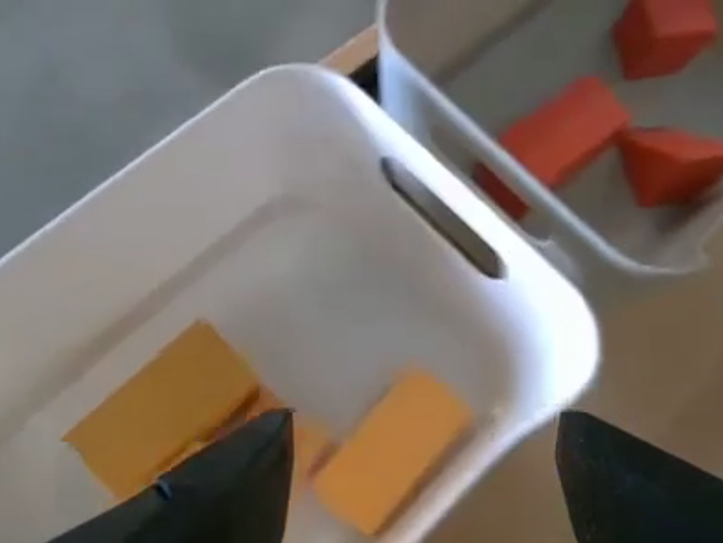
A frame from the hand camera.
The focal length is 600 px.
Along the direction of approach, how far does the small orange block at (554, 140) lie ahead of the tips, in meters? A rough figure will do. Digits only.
0.16
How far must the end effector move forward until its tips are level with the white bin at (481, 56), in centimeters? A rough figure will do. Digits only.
22
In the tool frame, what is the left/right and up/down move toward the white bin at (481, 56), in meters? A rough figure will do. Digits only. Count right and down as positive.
0.04, -0.08
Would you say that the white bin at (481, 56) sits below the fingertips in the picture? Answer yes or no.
no
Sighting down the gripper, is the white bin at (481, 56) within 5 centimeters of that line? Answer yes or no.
no
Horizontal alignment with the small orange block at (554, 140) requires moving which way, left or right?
right
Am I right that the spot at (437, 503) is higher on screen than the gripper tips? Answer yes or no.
no
